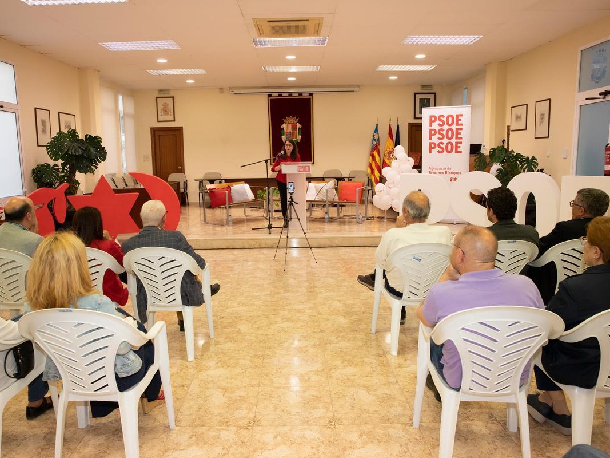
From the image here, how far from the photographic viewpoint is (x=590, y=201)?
10.4 ft

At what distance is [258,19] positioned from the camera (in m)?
6.03

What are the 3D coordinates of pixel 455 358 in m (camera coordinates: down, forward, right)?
(0.54, 1.97, 0.63)

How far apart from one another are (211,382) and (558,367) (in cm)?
194

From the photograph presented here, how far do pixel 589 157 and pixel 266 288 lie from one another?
5206 millimetres

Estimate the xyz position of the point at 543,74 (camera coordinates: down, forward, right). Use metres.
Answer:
(-2.61, 8.01, 4.02)

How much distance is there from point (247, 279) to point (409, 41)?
4790 mm

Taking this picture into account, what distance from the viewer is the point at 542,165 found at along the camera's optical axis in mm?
8167

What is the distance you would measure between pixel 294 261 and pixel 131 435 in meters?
4.31

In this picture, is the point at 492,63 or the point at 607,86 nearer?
the point at 607,86

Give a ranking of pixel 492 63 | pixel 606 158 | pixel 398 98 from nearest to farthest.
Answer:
pixel 606 158 → pixel 492 63 → pixel 398 98

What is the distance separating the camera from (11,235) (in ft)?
10.3

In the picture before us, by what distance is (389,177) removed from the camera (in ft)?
27.3

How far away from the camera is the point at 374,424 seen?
2475 millimetres

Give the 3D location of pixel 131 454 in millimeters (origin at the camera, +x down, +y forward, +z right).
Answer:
(972, 1992, -747)

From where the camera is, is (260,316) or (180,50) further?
(180,50)

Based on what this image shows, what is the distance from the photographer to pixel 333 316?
413 centimetres

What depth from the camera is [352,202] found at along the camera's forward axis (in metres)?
8.94

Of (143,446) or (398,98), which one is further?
(398,98)

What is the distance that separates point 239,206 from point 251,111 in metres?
2.79

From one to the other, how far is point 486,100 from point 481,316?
29.2 ft

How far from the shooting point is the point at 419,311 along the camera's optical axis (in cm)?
216

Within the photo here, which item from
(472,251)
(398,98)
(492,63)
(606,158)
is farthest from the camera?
(398,98)
